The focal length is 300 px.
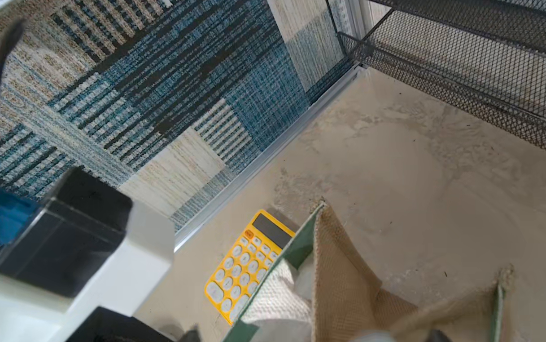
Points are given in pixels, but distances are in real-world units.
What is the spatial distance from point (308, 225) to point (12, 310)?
0.135 meters

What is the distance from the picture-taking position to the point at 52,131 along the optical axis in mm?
438

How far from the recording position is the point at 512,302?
286 mm

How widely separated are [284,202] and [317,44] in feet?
0.975

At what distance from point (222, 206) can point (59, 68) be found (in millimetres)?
276

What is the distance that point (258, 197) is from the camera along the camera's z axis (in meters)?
0.516

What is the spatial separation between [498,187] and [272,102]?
400mm

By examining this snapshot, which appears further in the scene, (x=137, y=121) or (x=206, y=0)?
(x=137, y=121)

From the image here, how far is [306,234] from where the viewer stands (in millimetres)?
191

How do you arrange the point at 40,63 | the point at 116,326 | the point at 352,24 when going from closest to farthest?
the point at 116,326, the point at 40,63, the point at 352,24

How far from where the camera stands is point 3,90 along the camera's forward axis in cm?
39.4

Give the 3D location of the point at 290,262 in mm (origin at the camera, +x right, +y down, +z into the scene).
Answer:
(12, 53, 186)

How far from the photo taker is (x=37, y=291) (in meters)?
0.111

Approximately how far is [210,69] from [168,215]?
0.261 m

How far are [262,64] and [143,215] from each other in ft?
1.494

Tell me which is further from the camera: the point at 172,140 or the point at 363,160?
the point at 172,140

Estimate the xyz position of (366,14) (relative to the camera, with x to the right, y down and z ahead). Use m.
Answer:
(0.171, -0.264, 0.537)

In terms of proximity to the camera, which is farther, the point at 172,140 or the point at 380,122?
the point at 172,140

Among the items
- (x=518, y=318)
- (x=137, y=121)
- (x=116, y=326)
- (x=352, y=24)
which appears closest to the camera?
(x=116, y=326)

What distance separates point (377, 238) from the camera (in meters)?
0.391

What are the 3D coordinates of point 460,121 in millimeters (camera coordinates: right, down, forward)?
(285, -70, 425)

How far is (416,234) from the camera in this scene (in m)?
0.369

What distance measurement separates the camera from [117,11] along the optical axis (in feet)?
1.337
